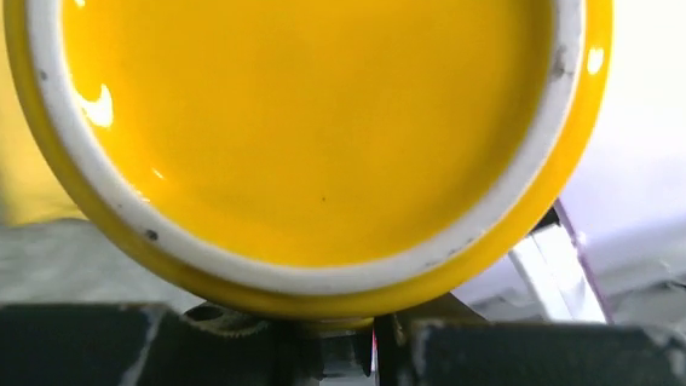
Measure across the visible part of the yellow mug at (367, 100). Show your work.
True size ≈ 9.1 cm
Endpoints: (19, 100), (599, 100)
Size in the image = 599 - 19 = 580 px
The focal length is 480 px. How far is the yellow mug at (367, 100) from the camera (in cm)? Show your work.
Distance from the camera = focal length × true size / size in the image = 480 × 9.1 / 580 = 7.5 cm
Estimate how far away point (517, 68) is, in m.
0.075
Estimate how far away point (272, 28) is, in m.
0.075
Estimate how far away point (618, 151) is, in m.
0.747
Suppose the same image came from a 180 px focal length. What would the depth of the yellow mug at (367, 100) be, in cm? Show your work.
Distance from the camera = focal length × true size / size in the image = 180 × 9.1 / 580 = 2.8 cm
